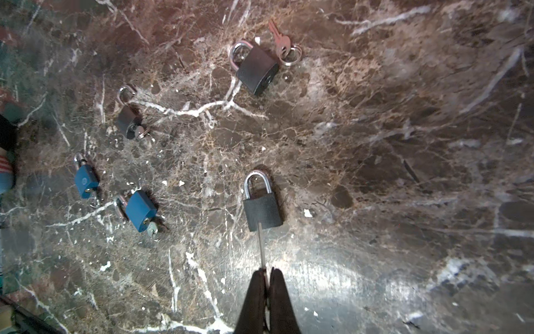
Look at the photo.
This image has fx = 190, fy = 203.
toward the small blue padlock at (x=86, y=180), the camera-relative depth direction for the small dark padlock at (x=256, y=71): farther
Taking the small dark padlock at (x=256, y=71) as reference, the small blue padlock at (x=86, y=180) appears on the left side in the photo.
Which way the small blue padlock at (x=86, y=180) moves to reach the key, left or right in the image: right.
